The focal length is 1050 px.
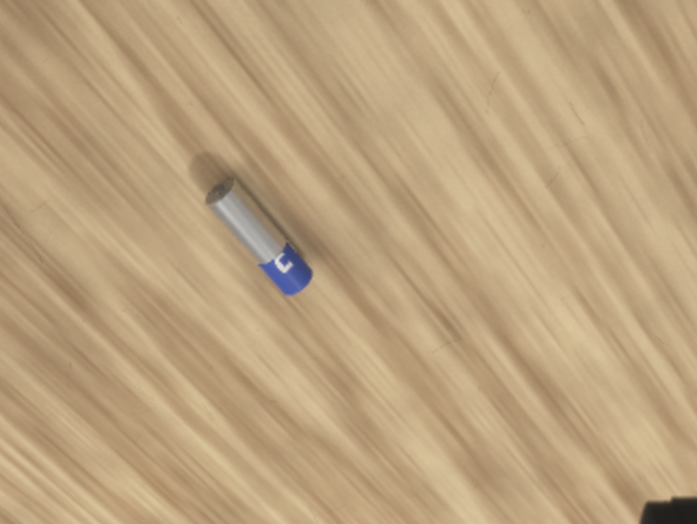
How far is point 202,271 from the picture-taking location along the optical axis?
0.407 m

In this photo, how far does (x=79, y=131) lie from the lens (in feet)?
1.216

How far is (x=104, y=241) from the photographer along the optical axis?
395 millimetres

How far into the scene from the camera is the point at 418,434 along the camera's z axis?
1.517ft

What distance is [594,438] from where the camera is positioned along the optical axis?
47.4 cm

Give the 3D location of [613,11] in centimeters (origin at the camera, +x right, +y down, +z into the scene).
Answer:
(8.6, -8.2, 37.5)

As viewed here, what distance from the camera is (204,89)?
14.53 inches

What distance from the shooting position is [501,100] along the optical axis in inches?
15.20

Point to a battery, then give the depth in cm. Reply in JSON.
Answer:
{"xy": [258, 237], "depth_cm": 38.6}

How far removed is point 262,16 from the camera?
14.12 inches
